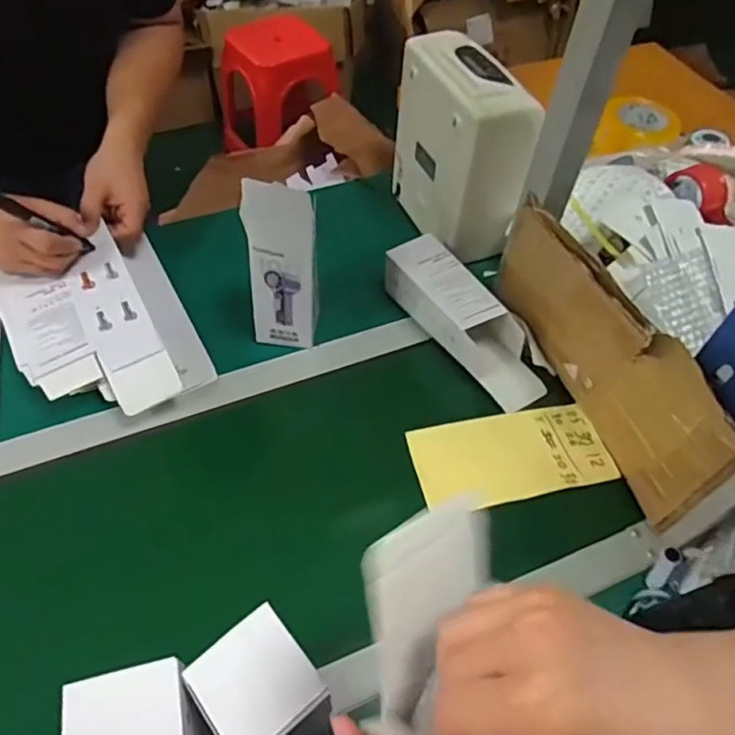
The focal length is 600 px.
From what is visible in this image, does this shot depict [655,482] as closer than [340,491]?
Yes

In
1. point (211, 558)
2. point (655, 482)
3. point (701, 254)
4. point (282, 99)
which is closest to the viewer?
point (655, 482)

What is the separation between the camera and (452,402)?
2.574 ft

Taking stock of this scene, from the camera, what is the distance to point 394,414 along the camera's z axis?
810 mm

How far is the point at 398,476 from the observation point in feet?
2.650

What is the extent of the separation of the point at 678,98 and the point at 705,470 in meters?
0.967

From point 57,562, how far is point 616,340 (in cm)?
64.9

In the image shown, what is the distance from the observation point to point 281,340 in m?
0.754

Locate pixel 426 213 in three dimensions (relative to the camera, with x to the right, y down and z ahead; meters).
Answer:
(0.083, -0.217, 0.850)

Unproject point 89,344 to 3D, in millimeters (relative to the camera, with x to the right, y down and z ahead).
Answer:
(-315, -26, 684)

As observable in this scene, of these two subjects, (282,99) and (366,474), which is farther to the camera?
(282,99)

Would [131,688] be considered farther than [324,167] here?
No

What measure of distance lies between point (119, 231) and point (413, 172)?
0.403m

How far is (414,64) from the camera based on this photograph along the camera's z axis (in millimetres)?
760

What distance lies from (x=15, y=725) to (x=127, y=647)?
0.398 feet

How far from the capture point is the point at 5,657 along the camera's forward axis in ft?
2.050

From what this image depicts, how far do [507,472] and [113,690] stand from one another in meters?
0.426

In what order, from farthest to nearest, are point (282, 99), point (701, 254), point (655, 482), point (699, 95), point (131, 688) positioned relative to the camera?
1. point (282, 99)
2. point (699, 95)
3. point (701, 254)
4. point (655, 482)
5. point (131, 688)

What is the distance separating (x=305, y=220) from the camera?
0.612 meters

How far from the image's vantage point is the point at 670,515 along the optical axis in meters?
0.603

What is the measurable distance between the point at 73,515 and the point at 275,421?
0.262 metres

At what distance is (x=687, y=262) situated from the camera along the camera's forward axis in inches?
26.47

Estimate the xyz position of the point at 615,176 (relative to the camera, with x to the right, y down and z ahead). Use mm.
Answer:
(330, -255, 805)
